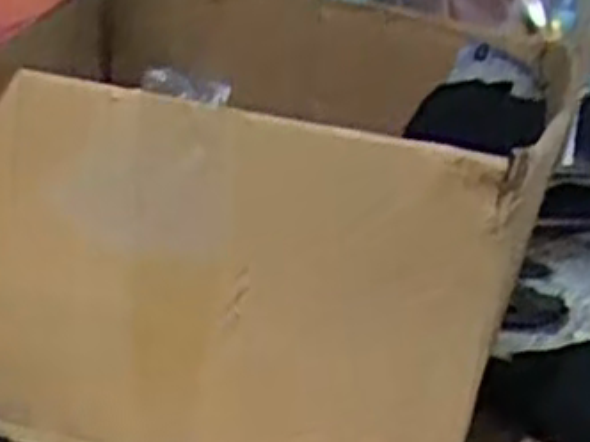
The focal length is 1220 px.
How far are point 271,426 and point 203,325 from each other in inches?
2.72

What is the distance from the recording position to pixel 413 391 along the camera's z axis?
668 millimetres

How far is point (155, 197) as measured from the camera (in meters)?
0.643

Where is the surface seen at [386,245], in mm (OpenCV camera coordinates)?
(48, 13, 638)

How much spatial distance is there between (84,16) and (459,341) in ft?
1.056

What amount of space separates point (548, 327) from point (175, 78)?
48.3cm

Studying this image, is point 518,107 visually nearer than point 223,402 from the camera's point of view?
No

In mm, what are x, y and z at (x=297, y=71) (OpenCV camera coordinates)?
(2, -117, 954)

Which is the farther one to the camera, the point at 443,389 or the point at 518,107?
the point at 518,107

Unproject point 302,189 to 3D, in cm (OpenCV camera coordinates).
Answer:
(0.4, -1.6, 62.5)

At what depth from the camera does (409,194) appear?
62.3cm

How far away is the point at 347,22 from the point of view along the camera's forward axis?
944 millimetres

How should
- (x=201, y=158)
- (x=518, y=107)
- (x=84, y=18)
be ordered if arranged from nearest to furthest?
(x=201, y=158), (x=84, y=18), (x=518, y=107)

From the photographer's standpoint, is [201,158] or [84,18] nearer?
[201,158]

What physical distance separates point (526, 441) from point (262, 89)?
33.6 centimetres

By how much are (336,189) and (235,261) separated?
0.070 meters

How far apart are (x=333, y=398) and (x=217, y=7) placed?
33.8 cm

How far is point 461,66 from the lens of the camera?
90.7cm

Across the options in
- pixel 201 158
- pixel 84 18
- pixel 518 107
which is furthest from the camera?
pixel 518 107

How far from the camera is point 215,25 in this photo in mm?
889

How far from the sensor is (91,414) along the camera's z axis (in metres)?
0.710

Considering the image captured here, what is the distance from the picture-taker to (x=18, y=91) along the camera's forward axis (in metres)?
0.636

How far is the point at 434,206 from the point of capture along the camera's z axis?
0.626m
